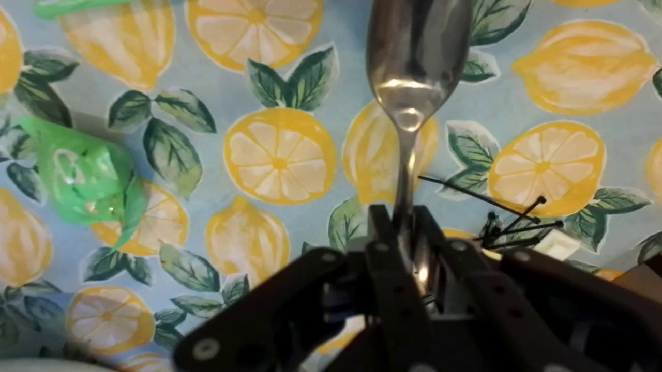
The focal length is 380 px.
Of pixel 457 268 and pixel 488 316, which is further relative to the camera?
pixel 457 268

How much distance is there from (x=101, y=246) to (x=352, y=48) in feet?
0.813

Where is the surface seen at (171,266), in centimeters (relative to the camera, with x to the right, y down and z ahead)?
(-13.3, 6.5, 31.2)

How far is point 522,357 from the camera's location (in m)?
0.073

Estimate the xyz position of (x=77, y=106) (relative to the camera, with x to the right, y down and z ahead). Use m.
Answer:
(-0.170, -0.054, 0.253)

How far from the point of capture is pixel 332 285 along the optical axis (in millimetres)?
115

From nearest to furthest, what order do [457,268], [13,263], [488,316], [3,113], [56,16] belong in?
1. [488,316]
2. [457,268]
3. [56,16]
4. [3,113]
5. [13,263]

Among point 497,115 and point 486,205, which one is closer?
point 497,115

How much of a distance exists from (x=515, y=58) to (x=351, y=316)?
19.7 centimetres

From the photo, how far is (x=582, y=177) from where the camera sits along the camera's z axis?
0.891ft

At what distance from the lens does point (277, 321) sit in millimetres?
94

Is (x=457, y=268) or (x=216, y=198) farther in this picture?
(x=216, y=198)

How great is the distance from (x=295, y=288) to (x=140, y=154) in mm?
213

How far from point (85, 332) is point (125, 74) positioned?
0.799 feet

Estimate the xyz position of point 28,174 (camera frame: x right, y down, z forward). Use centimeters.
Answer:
(-22.1, -0.9, 27.5)

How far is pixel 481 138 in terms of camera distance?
26.0cm

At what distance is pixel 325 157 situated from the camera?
0.878 feet

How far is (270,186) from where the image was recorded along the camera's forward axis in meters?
0.277

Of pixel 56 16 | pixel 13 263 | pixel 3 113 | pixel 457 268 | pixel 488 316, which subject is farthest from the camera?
pixel 13 263

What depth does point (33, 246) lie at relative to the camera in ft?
0.995

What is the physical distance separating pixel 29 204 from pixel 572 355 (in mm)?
348

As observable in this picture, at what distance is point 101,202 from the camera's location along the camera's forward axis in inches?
10.65
